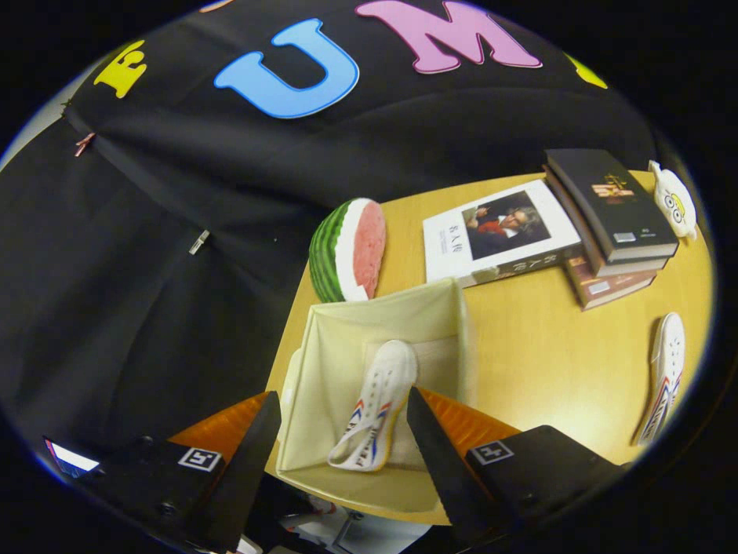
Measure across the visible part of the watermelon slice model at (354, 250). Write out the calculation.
Actual size ≈ 14.8 cm
Endpoints: (309, 250), (383, 250)
Size in the image = 383 − 309 = 74 px
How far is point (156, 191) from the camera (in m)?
0.67
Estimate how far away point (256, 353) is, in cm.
96.3
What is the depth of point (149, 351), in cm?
62.9
